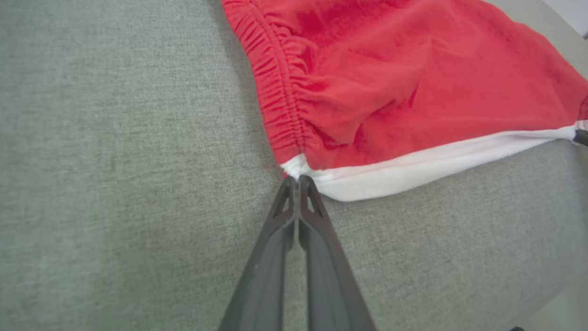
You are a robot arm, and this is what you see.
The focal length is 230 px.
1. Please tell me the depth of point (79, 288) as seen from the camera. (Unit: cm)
7.8 cm
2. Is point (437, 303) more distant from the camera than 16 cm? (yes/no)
No
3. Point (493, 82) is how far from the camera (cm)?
17.0 cm
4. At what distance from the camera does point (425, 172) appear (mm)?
127 mm
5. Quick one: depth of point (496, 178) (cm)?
14.6 cm
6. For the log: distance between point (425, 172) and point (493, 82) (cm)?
11.3 cm
